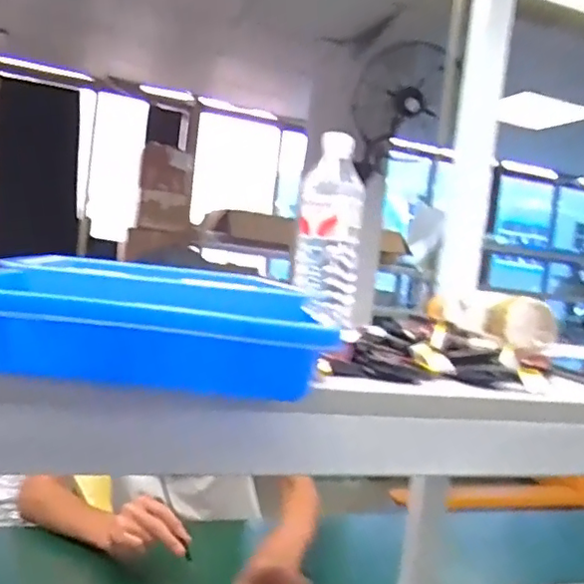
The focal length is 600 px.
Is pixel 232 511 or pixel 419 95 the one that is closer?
pixel 232 511

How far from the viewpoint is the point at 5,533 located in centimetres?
93.5

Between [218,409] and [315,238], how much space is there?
35.1cm

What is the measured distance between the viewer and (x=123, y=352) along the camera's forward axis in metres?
0.303

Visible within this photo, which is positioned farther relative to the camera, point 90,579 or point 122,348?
point 90,579

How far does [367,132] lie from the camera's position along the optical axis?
2639 mm

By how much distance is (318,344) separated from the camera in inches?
12.33

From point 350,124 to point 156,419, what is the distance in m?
2.514

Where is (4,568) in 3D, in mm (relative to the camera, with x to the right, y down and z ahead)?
(-426, 409, 887)

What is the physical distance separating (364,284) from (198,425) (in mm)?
2387

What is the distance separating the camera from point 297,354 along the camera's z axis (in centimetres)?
31.1

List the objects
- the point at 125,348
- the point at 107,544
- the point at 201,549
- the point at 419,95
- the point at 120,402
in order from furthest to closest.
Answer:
the point at 419,95
the point at 201,549
the point at 107,544
the point at 120,402
the point at 125,348

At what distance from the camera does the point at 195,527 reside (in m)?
1.233

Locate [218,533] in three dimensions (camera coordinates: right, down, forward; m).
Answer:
(-0.143, 0.471, 1.168)

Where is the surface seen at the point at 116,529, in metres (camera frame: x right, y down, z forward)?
(-0.252, 0.340, 0.859)

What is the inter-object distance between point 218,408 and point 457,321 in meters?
0.438

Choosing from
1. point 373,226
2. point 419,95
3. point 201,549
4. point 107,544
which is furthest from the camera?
point 373,226

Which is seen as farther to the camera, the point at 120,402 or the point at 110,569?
the point at 110,569

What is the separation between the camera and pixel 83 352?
29.9 centimetres

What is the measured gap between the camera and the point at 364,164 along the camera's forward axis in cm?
274.1

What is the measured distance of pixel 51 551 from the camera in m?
0.920

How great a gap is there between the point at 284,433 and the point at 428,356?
147mm

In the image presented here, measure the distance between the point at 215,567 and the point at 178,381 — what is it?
2.756 feet
